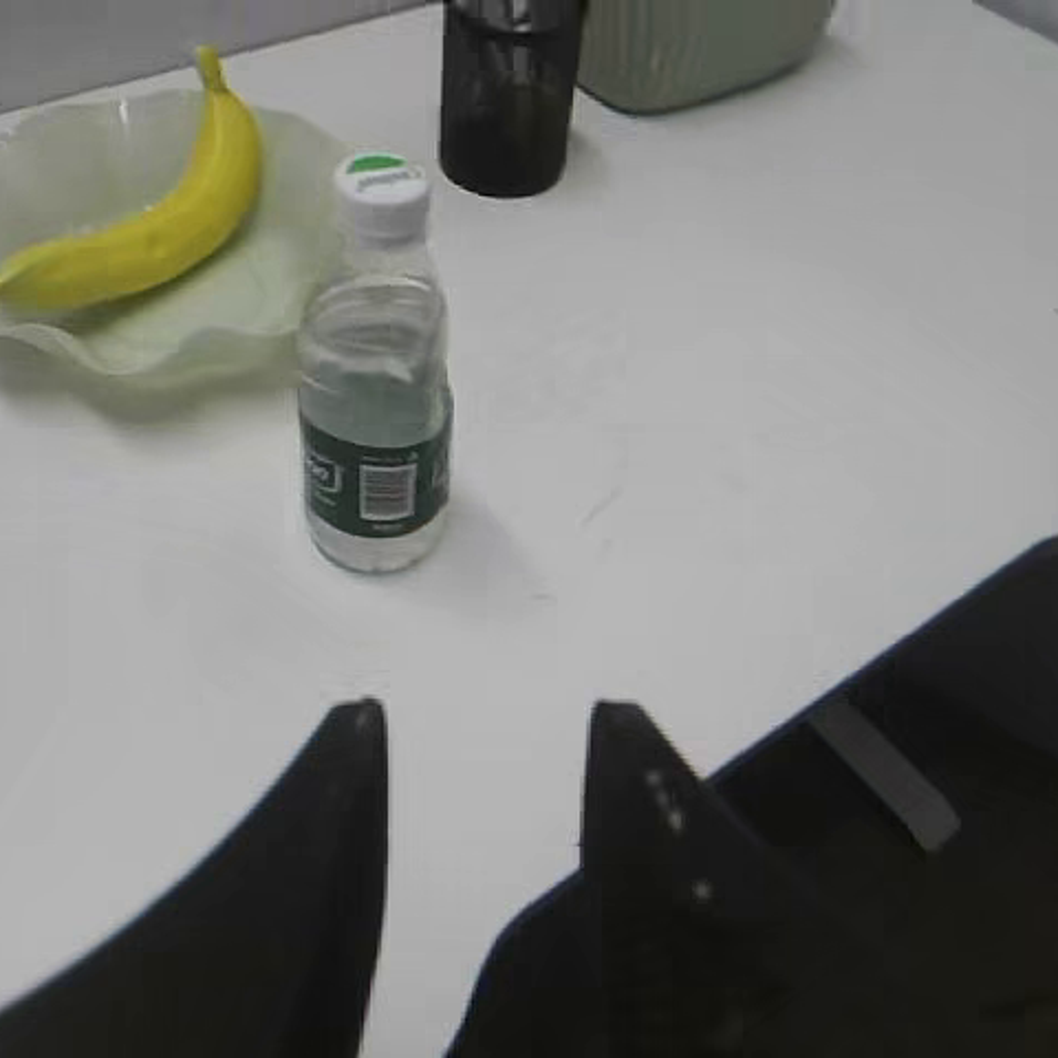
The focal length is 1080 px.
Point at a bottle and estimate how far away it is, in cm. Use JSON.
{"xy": [375, 391], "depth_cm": 37.4}
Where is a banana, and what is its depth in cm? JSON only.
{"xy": [67, 274], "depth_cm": 50.7}
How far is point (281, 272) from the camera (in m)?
0.58
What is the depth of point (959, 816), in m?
1.20
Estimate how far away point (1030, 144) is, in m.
0.72
